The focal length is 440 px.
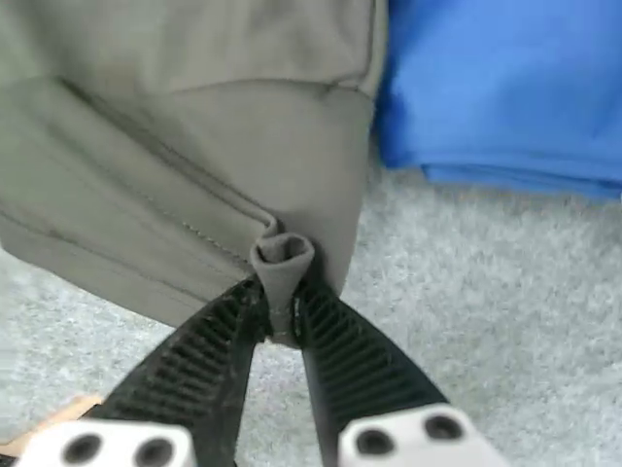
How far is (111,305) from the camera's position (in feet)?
0.638

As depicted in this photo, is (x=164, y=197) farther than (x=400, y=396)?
Yes

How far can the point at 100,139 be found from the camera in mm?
161

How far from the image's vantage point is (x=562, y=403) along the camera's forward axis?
8.52 inches

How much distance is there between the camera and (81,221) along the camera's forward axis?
0.560 feet

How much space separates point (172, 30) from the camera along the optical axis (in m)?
0.148

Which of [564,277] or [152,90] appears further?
[564,277]

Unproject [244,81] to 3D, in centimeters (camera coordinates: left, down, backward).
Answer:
(2.1, -5.0, -15.2)

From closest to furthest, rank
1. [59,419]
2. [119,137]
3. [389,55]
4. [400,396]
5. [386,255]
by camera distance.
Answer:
[400,396] < [389,55] < [119,137] < [386,255] < [59,419]

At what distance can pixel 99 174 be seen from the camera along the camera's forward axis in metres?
0.165

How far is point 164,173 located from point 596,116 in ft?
0.468

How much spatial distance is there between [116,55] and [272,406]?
0.167 meters

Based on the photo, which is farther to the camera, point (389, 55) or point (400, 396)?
point (389, 55)

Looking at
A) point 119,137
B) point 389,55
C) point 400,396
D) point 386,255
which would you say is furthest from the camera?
point 386,255

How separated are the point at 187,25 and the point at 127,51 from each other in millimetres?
23

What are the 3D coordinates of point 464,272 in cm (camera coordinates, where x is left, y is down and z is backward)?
(-6.7, 1.9, -18.8)

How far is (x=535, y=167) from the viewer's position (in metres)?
0.130

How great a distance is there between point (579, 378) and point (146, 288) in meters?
0.203

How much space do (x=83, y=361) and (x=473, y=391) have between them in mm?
185

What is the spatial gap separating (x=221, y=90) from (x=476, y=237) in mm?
116

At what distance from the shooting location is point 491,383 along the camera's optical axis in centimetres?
21.2

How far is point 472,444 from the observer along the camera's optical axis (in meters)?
0.073

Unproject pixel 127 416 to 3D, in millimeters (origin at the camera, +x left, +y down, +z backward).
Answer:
(33, 35, -81)
